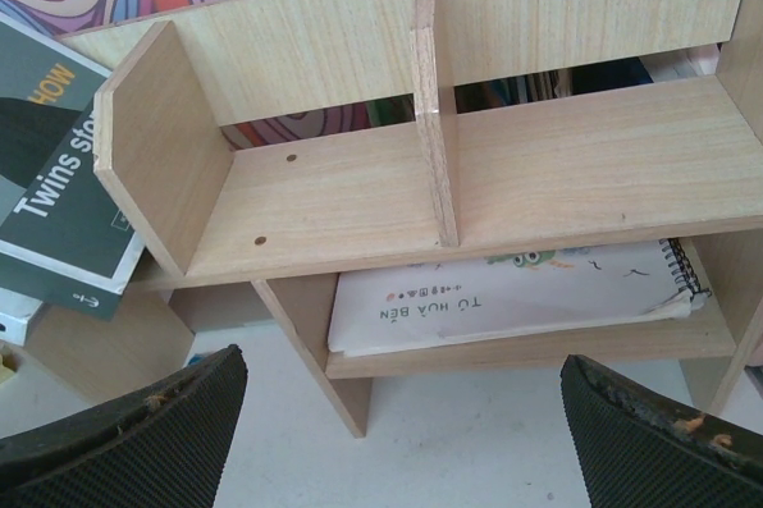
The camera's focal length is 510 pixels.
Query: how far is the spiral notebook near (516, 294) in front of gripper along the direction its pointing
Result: Counting only the direction the gripper points, the spiral notebook near (516, 294) is ahead of the jaw tips by 0.183 m.
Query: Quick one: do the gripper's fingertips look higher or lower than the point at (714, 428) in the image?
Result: The gripper's fingertips are higher in the image.
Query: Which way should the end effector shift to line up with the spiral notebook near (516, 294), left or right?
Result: In this image, the spiral notebook near (516, 294) sits on the gripper's right.
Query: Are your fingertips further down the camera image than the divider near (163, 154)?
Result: Yes.
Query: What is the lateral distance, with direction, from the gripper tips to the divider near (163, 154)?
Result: I need to move sideways to line up with the divider near (163, 154), and the move is 0.159 m to the left.
